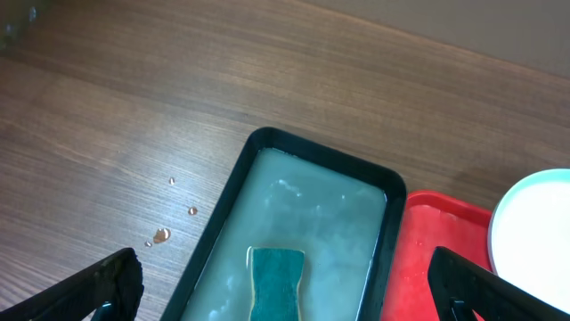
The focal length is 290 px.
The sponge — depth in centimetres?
Around 29.0 centimeters.
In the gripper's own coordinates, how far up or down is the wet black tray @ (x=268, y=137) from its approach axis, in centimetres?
Down: 5.8 centimeters.
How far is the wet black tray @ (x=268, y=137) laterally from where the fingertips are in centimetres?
Left: 2.0 centimeters.
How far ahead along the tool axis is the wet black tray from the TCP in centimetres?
Around 26.0 centimeters.
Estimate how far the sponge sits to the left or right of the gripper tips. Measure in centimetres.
Left: 0.6 centimeters.
